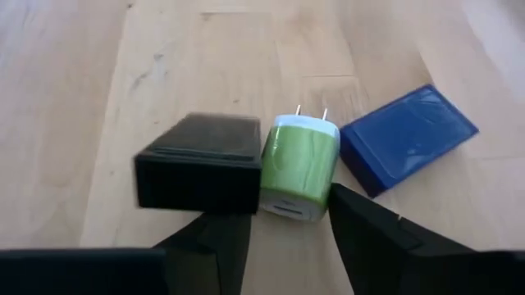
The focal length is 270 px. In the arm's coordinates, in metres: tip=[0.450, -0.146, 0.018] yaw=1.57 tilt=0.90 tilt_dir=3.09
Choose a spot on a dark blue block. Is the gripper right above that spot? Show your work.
Dark blue block: pixel (408, 138)
Spot straight below the gripper: (289, 194)
Offset right in the image ≈ 0.055 m
Offset up in the image ≈ 0.025 m
Image right, in the arm's axes = (cos(yaw), sin(yaw)) = (cos(1.57), sin(1.57)) = (0.001, 1.000)
Image up, in the arm's axes = (-sin(yaw), cos(yaw)) = (-1.000, 0.001)
Move = offset right × image right + offset up × image up = 0.055 × (0.001, 1.000) + 0.025 × (-1.000, 0.001) = (-0.025, 0.055) m
Goal = tip + move = (0.450, -0.146) + (-0.025, 0.055) = (0.425, -0.091) m
Distance to move = √((-0.025)² + 0.055²) = 0.060 m
Lined up (within 0.02 m)? 0.060 ≥ 0.02, so no
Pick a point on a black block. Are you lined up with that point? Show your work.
Black block: pixel (198, 174)
Spot straight below the gripper: (289, 194)
Offset right in the image ≈ -0.030 m
Offset up in the image ≈ -0.011 m, after correcting for the viewing angle (in raw pixels, the point is above the landing spot)
Image right, in the arm's axes = (cos(yaw), sin(yaw)) = (cos(1.57), sin(1.57)) = (0.001, 1.000)
Image up, in the arm's axes = (-sin(yaw), cos(yaw)) = (-1.000, 0.001)
Move = offset right × image right + offset up × image up = -0.030 × (0.001, 1.000) + (-0.011) × (-1.000, 0.001) = (0.011, -0.030) m
Goal = tip + move = (0.450, -0.146) + (0.011, -0.030) = (0.461, -0.176) m
Distance to move = √(0.011² + (-0.030)²) = 0.032 m
Lined up (within 0.02 m)? 0.032 ≥ 0.02, so no
